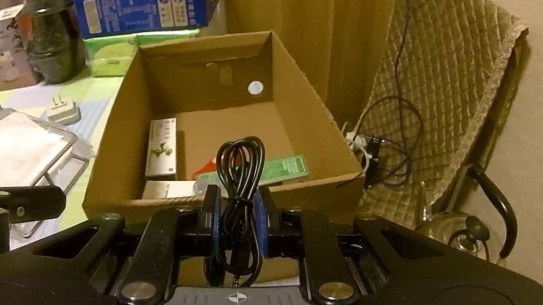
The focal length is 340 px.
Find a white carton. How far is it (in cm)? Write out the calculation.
Location: (161, 145)
Opposite edges: (147, 149), (177, 149)
Size in the image = 177 - 147 = 30 px
Physical size ≈ 4.1 cm
Depth = focal length × physical size / size in the image = 340 × 4.1 / 30 = 46.5 cm
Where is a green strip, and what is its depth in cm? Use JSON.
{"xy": [283, 167], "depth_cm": 33.4}
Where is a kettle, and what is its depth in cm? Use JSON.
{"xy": [458, 234], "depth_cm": 44.8}
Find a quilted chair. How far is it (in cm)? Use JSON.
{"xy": [453, 72], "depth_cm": 58.8}
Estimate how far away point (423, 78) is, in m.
0.69
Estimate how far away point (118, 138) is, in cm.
33.9
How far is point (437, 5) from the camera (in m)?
0.62
